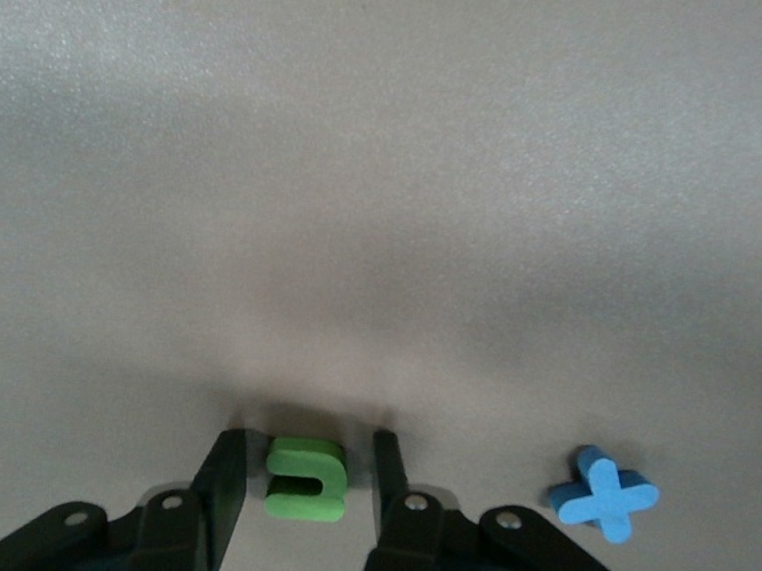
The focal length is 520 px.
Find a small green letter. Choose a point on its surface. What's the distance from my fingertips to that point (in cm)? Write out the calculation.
Where the fingertips would meet: at (306, 480), depth ≈ 16.4 cm
Small green letter: at (306, 491), depth ≈ 15.4 cm
Ahead = object depth - fingertip depth = 15.4 - 16.4 = -1.0 cm
Right of the fingertips ≈ 0.0 cm
Down from the fingertips ≈ 0.0 cm
Total distance = √(ahead² + right² + down²) = √((-1.0)² + 0.0² + 0.0²) = 1.0 cm
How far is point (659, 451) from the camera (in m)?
0.16
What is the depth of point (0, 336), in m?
0.15
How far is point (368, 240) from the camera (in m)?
0.14
